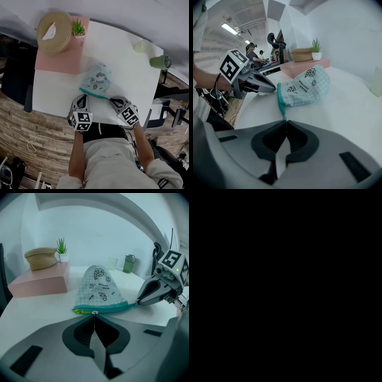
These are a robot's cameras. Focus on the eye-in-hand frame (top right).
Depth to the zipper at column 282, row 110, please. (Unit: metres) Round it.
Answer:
0.14 m
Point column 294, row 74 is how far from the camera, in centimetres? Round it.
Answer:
28 cm
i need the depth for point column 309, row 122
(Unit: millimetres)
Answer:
108 mm
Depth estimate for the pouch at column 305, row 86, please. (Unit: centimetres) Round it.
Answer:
17 cm
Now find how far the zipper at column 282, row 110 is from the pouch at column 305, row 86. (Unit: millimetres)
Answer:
100 mm
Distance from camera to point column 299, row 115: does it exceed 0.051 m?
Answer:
Yes
